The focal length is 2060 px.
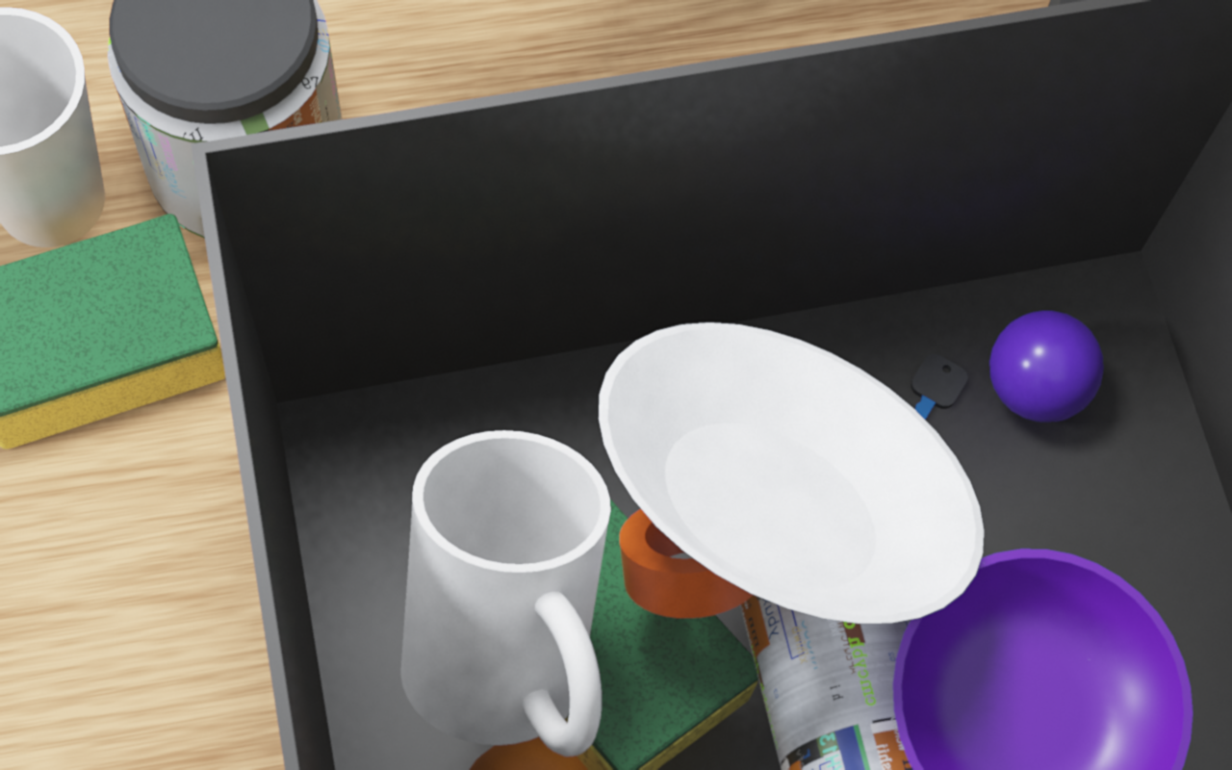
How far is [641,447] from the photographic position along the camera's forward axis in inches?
28.03

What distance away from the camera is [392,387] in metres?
0.890

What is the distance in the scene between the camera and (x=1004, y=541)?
874 mm

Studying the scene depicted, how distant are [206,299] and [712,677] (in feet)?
0.978

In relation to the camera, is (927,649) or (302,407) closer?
(927,649)

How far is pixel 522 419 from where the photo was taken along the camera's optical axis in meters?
0.887

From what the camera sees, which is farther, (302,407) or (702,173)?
(302,407)

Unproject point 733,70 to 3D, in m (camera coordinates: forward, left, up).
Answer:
(0.709, -0.041, 0.108)

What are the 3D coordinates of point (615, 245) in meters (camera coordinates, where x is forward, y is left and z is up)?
(0.814, 0.000, 0.055)

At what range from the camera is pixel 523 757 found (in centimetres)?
76.0

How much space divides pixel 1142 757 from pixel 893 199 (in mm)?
245

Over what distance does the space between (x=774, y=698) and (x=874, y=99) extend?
0.219 metres

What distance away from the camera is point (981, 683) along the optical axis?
0.724 meters

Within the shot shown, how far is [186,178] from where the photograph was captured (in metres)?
0.860

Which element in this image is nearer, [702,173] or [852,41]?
[852,41]

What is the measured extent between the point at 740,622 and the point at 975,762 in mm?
161

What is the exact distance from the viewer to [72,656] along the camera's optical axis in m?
0.841
